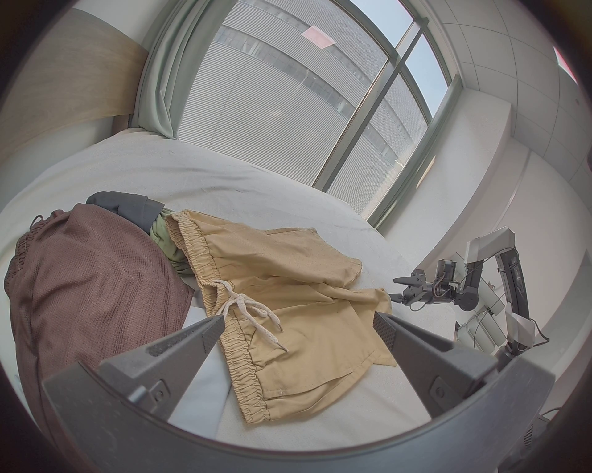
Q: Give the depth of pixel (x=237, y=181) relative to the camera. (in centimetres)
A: The depth is 62.3 centimetres.
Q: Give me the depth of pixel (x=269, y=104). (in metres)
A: Pixel (x=269, y=104) sits about 0.956 metres away.
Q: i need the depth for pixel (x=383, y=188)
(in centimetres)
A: The depth is 186.9 centimetres.
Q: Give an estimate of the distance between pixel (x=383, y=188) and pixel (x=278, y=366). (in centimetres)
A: Estimated: 221.1 centimetres.
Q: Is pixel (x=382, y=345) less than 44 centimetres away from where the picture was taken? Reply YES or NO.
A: YES
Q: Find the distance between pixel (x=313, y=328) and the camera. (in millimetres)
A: 262 millimetres from the camera.
